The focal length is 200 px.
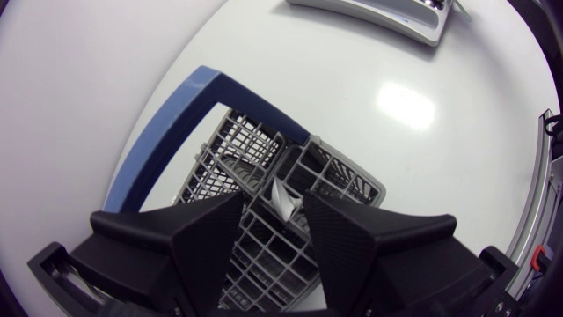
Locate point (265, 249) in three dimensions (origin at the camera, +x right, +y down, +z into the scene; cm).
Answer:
(-0.6, 7.4, 12.5)

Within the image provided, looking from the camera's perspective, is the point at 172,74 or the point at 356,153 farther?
the point at 172,74

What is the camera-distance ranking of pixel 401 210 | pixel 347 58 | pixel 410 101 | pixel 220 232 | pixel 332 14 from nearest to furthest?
pixel 220 232 → pixel 401 210 → pixel 410 101 → pixel 347 58 → pixel 332 14

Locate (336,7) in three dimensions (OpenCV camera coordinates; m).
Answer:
(0.117, -0.252, 0.294)

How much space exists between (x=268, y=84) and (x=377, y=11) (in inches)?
8.84

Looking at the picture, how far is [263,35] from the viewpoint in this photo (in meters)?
0.384

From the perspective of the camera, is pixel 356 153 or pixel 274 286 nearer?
pixel 274 286

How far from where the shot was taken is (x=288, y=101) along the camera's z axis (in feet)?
0.992

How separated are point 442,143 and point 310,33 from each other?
0.944 ft

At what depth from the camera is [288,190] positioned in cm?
13.5

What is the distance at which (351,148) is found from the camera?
0.779ft

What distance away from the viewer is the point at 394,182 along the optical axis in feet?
0.657

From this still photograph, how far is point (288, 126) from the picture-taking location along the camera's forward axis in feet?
0.362

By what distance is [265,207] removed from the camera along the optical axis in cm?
13.8

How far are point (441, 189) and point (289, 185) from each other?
0.624ft

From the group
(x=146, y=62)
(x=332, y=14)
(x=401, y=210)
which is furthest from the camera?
(x=146, y=62)

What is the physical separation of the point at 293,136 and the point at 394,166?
160mm

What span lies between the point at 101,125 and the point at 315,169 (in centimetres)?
67.8

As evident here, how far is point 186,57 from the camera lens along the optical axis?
1.682ft

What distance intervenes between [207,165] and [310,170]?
0.314ft

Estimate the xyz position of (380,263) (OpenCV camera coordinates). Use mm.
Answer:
(27, 31, 39)

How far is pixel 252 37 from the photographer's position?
40.0cm

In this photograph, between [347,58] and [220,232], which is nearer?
[220,232]
